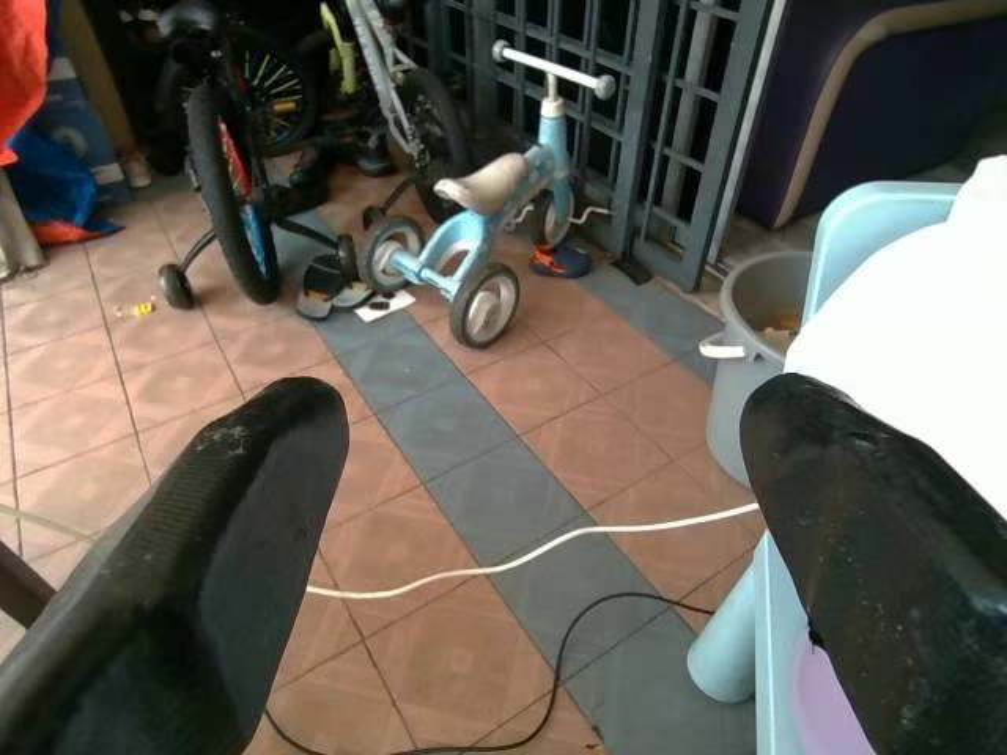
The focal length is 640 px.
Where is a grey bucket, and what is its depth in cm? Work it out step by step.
Position in the image: (767, 287)
Edge pixels: (712, 451), (774, 253)
Apparent size = sqrt((774 - 712)^2 + (451 - 253)^2) = 207 px
True size: about 33.6 cm
Distance from the camera = focal length * true size / apparent size = 640 * 33.6 / 207 = 103.9 cm
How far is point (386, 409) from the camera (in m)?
1.147
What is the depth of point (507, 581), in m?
0.914
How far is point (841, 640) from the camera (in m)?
0.074
